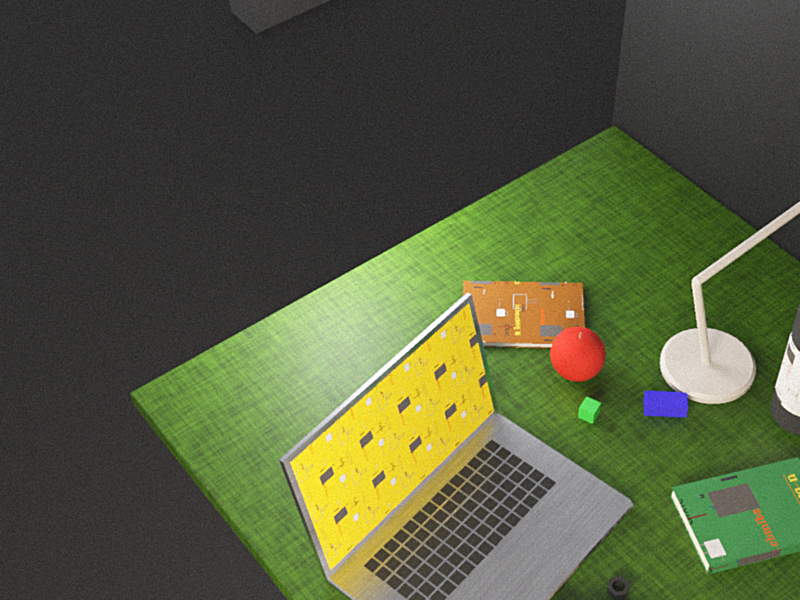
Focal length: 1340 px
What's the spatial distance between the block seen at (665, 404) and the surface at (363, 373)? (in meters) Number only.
0.43
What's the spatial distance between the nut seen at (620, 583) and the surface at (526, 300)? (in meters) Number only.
0.49
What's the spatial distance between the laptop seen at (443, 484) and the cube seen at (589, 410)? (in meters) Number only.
0.24
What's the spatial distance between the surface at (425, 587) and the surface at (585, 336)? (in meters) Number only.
0.44
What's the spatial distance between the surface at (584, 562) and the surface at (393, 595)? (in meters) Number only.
0.25
